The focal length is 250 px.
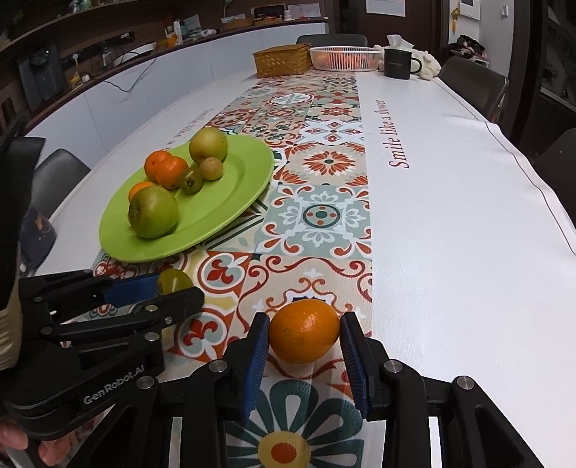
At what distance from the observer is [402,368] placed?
0.067 metres

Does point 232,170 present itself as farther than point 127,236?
Yes

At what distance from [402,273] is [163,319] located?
6.27 inches

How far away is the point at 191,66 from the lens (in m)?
1.350

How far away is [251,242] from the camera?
20.6 cm

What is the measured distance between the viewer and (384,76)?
2.016ft

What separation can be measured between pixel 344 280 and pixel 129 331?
0.454 ft

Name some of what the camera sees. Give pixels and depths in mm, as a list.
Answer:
- woven box (281, 62): 665 mm
- white basket (345, 57): 630 mm
- orange (304, 331): 106 mm
- dark mug (398, 64): 564 mm
- white cloth (483, 236): 176 mm

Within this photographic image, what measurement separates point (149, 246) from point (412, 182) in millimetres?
265

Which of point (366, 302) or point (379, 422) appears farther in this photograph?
point (366, 302)

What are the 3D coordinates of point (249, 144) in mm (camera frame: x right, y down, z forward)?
(-48, -110, 293)

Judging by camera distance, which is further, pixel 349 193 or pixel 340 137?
pixel 340 137

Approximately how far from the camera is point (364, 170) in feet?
0.845

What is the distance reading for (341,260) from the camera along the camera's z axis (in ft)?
0.595

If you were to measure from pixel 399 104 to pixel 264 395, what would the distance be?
0.517 meters

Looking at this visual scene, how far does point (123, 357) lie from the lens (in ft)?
0.240

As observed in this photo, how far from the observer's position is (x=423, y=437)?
0.038 meters

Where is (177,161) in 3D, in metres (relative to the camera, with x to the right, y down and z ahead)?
(-0.127, -0.085, 0.260)
